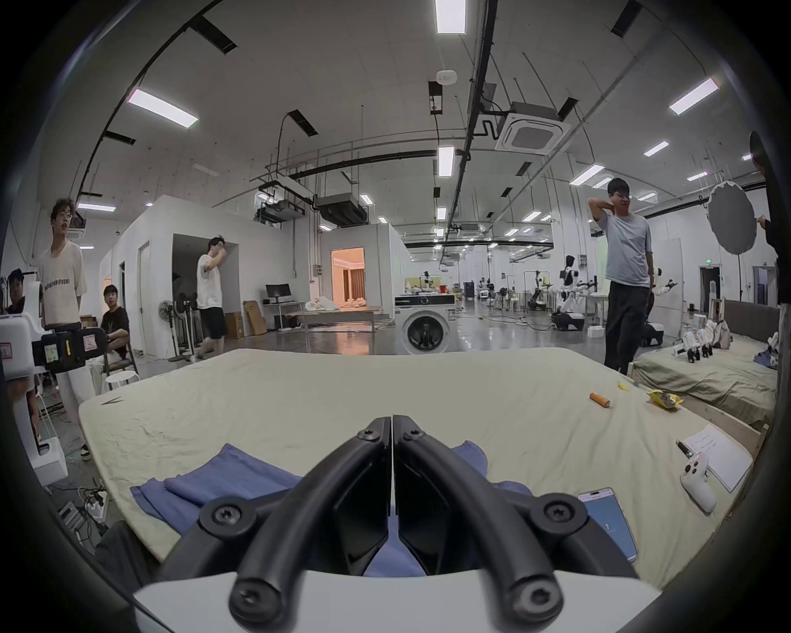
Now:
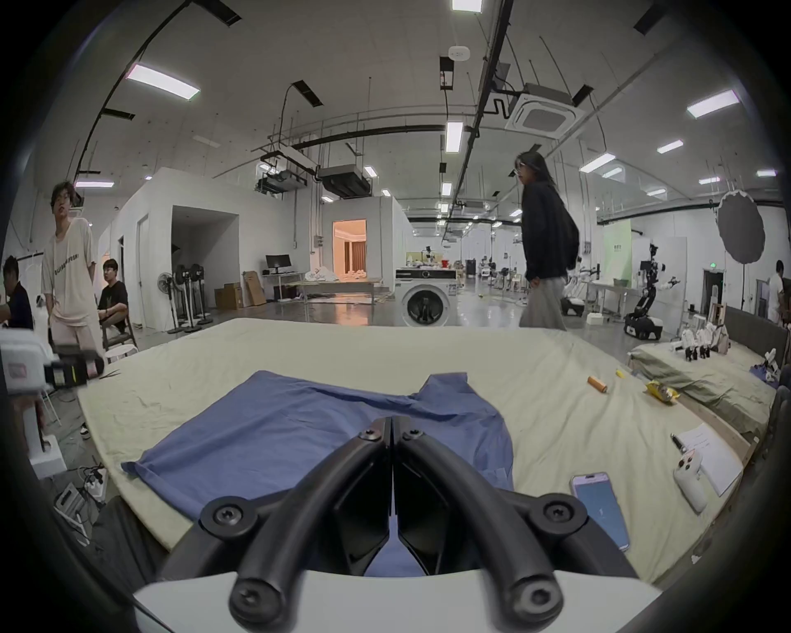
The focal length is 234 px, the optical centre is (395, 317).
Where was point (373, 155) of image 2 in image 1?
[368, 182]
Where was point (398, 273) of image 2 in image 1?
[397, 301]
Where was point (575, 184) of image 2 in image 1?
[567, 198]
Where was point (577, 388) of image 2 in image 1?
[580, 404]
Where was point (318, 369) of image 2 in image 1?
[320, 401]
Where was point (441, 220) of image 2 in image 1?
[438, 245]
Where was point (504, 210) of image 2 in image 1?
[499, 231]
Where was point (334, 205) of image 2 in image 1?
[332, 233]
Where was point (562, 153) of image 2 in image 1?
[552, 168]
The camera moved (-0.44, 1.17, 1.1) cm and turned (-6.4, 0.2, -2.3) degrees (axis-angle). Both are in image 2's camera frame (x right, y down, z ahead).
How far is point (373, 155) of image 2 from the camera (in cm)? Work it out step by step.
Match in image 1: (368, 182)
Lens distortion: too large to triangulate
Depth ≈ 750.6 cm
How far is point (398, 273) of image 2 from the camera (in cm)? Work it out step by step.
Match in image 1: (397, 301)
Lens distortion: small
Corrected for the turn = (397, 301) rotated by (6.4, -0.2, 2.3) degrees = (397, 275)
Disparity in y = 275 − 273 = 2 px, too small to triangulate
Depth ≈ 223.1 cm
